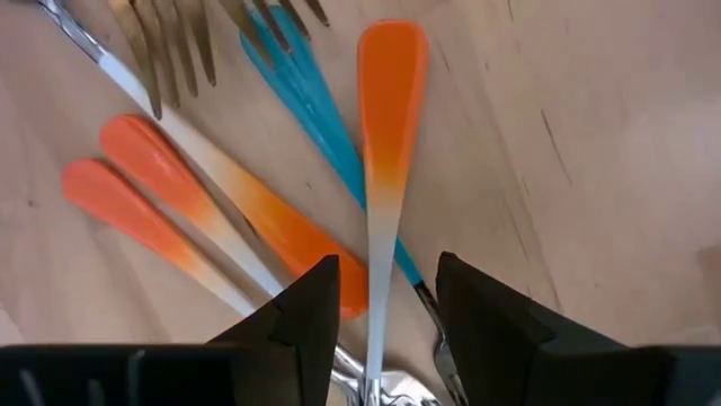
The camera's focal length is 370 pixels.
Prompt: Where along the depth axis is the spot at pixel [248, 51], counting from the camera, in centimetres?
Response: About 11.1 centimetres

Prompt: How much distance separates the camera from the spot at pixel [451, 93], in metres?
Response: About 0.112 metres

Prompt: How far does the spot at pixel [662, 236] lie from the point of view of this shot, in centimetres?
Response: About 11.8 centimetres

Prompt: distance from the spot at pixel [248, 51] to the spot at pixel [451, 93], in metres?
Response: About 0.063 metres

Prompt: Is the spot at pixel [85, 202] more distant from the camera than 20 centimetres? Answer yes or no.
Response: No

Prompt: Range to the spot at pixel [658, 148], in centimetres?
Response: About 11.3 centimetres

